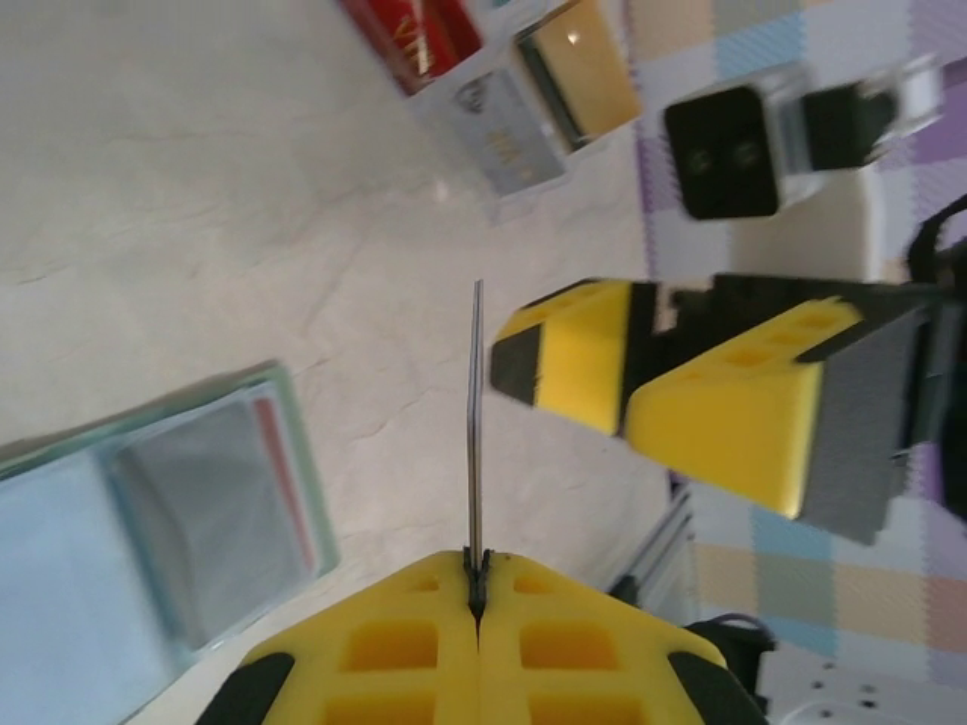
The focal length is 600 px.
From the camera's view, if the gripper moved a little rightward, would the space between it and the gold card near column 582, row 68 get larger or smaller?
Answer:
smaller
If sunlight bounced off a mirror at the gold card near column 582, row 68 and landed on the red card near column 408, row 30, which way in the frame would the reflected light travel, left or right?
Answer:
left
